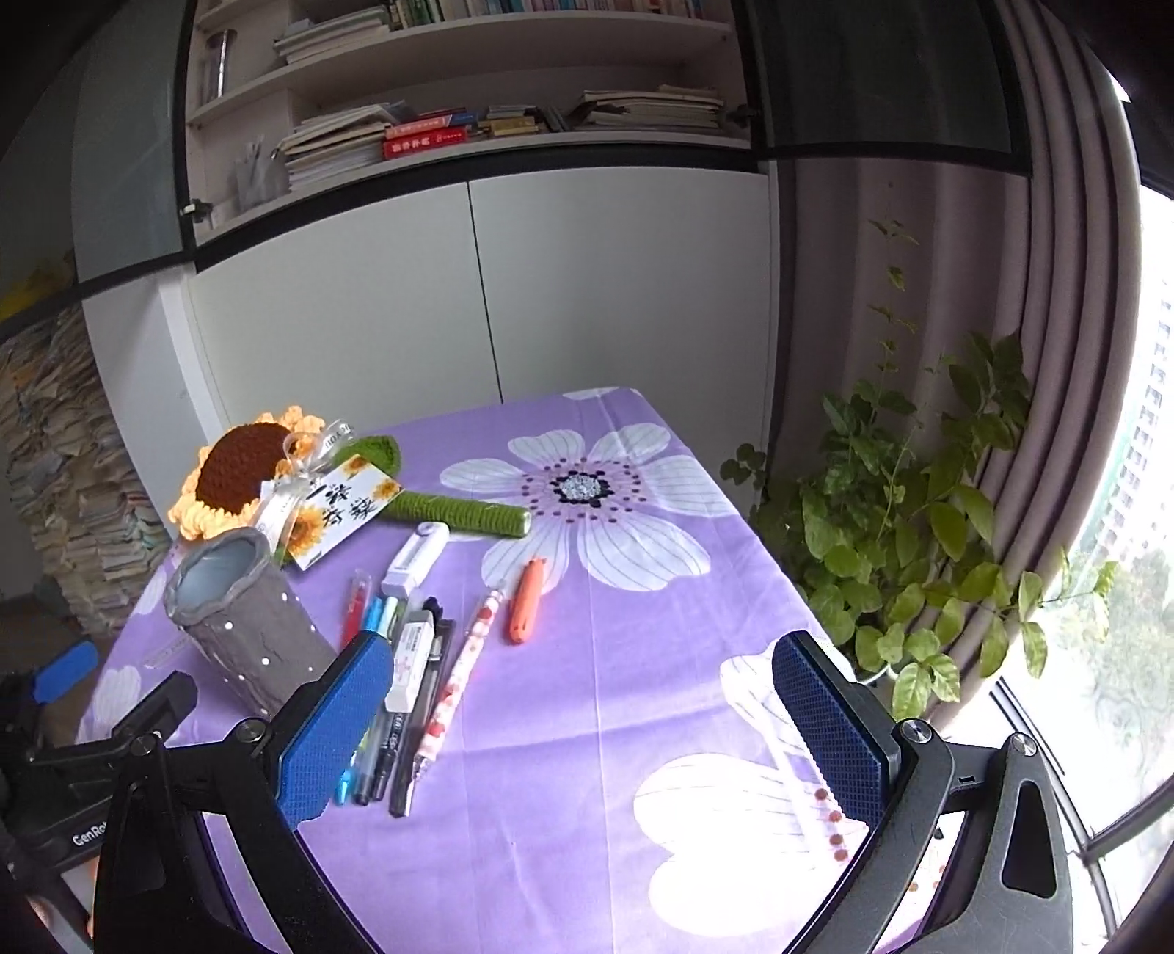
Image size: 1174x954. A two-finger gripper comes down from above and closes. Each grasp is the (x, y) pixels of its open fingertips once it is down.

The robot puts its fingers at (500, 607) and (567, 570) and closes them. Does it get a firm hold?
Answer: No

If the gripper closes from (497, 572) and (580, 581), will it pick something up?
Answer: Yes

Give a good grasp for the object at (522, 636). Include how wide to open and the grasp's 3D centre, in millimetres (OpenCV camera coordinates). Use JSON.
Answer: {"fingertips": [[510, 605], [550, 604]], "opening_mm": 25, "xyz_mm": [-32, 62, 269]}

